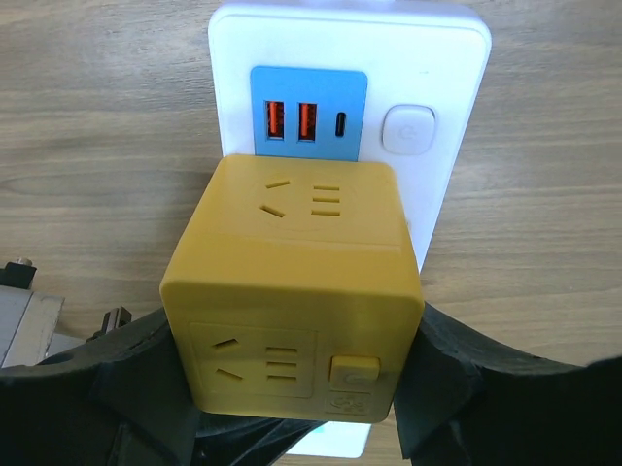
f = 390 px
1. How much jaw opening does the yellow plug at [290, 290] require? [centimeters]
5.8 cm, roughly.
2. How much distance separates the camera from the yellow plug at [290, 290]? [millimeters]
85 mm or so.
